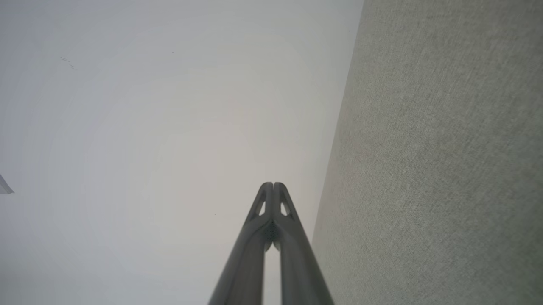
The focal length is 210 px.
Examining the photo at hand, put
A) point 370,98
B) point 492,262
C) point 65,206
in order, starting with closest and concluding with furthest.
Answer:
point 492,262 → point 370,98 → point 65,206

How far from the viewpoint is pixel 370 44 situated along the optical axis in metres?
0.260

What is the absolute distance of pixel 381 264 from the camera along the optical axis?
0.220 meters

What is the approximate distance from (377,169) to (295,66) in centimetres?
36.5

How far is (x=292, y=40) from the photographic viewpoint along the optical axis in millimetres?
487

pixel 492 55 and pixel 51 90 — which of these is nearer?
pixel 492 55

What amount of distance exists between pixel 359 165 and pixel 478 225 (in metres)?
0.154

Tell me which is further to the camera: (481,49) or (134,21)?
(134,21)

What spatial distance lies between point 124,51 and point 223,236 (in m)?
0.583

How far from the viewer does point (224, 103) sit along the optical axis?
1.724ft

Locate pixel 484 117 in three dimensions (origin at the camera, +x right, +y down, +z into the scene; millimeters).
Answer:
(124, -20, 118)

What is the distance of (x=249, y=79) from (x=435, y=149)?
0.433 metres

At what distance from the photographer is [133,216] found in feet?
2.088

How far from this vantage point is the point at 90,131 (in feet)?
1.685

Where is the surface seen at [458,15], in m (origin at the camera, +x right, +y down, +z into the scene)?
(0.126, -0.092, 0.135)

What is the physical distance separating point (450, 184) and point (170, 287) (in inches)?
37.83

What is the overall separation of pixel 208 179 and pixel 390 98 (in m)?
0.511

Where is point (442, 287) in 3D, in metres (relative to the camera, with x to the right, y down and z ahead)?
(0.122, 0.097, 0.144)

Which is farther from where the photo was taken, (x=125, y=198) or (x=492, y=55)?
(x=125, y=198)

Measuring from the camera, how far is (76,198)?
0.593 m

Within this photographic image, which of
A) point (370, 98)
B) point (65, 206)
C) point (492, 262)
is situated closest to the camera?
point (492, 262)

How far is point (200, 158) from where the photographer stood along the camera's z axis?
1.885ft

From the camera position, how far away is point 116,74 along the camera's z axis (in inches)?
18.49
